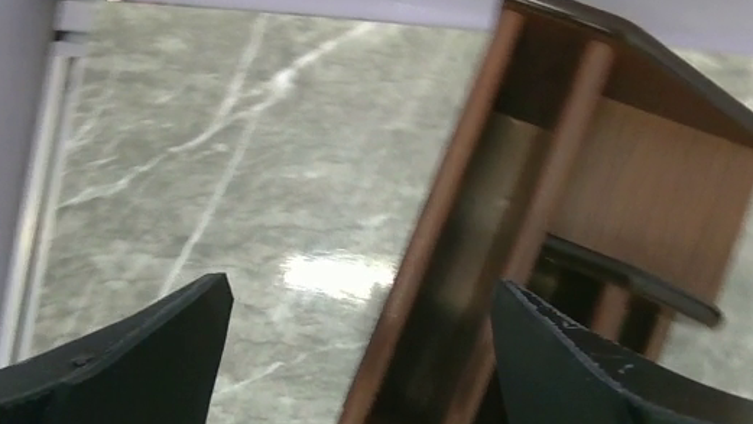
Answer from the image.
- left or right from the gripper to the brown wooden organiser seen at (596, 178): right
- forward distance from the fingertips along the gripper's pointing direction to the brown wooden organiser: 8.4 centimetres
